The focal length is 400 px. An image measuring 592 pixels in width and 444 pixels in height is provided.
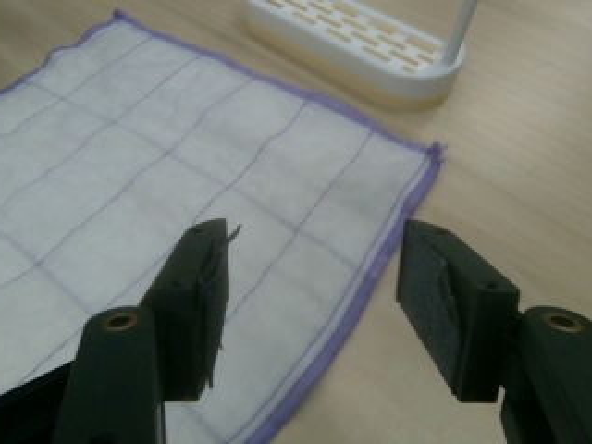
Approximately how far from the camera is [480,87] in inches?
10.61

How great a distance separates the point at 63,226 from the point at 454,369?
7.76 inches

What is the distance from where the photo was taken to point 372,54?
267 mm

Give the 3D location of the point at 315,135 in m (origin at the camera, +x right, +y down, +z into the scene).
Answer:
(0.011, -0.051, 0.241)

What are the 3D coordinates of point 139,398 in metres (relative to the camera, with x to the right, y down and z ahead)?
(-0.020, 0.023, 0.050)

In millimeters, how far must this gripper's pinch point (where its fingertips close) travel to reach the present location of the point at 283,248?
87

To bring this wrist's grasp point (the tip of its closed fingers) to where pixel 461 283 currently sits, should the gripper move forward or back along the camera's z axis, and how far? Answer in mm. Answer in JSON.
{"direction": "back", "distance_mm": 39}

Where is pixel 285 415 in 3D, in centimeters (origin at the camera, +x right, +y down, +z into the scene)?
(-0.4, 7.7, 15.9)

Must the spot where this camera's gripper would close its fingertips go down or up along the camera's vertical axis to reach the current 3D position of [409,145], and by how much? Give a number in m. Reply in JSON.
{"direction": "up", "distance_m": 0.052}

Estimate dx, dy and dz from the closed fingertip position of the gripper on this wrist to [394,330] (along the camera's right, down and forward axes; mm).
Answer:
(40, 41, 67)

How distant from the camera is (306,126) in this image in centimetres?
24.6

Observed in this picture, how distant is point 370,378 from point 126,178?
0.162 meters

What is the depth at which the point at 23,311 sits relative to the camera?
0.177 m

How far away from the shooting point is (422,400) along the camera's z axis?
16.4 centimetres

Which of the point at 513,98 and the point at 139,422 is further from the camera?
the point at 513,98

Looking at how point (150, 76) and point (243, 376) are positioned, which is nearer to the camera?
point (243, 376)

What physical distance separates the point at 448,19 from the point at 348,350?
26.9 centimetres

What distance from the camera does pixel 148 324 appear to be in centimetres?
6.4

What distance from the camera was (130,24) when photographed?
0.299m

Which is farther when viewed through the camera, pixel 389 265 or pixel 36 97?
pixel 36 97

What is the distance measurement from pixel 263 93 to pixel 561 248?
0.622 ft

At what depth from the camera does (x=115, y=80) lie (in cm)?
26.4

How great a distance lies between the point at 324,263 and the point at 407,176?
7.3 cm

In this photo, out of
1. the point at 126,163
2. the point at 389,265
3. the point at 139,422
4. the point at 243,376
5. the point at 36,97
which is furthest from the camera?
the point at 36,97

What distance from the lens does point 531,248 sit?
8.04 inches

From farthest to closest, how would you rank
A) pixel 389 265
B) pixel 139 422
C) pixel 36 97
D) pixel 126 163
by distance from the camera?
pixel 36 97 → pixel 126 163 → pixel 389 265 → pixel 139 422

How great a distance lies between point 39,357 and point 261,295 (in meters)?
0.099
